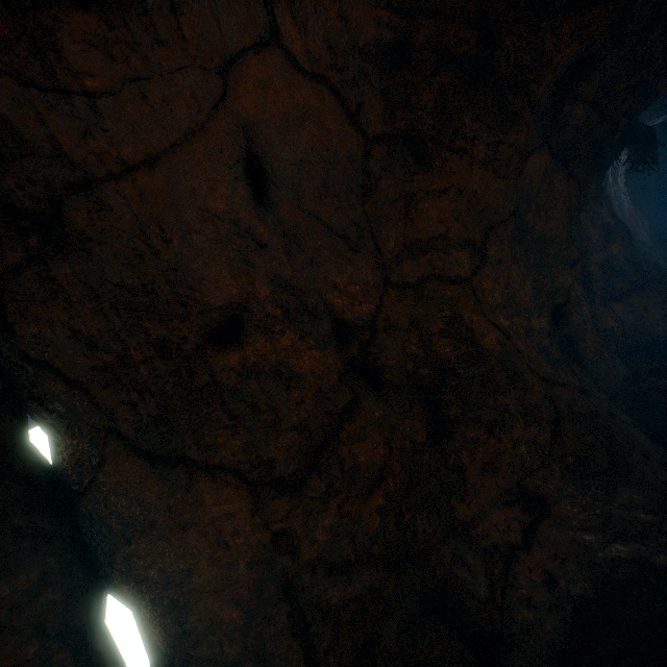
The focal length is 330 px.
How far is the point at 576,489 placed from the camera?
306 cm

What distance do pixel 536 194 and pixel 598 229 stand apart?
13.5ft

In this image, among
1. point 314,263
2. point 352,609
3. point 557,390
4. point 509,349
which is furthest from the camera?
point 557,390

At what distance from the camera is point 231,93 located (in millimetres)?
2016

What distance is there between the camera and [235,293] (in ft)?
7.13

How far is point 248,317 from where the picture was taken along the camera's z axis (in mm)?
2236

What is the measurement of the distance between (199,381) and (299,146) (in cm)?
181

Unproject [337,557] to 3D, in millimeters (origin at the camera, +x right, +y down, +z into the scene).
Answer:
(23, 1381, 2061)

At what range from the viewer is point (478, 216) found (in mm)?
3770

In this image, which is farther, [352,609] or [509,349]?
[509,349]

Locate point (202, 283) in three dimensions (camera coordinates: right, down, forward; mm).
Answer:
(-801, -303, 2043)

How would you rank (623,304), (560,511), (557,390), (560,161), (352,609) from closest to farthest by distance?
(352,609)
(560,511)
(557,390)
(560,161)
(623,304)

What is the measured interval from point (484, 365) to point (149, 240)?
3026mm

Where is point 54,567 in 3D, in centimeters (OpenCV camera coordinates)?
(-138, 116, 165)

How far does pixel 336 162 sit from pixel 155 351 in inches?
78.2

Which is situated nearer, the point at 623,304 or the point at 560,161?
the point at 560,161

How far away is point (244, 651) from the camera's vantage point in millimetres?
1749

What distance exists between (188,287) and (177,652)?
1.98 meters

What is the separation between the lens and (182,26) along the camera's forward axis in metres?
1.65

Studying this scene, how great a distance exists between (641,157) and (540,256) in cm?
391

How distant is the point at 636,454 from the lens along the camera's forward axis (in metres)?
3.20

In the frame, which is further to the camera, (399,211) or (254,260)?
(399,211)

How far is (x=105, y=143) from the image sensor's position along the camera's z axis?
1.67 m
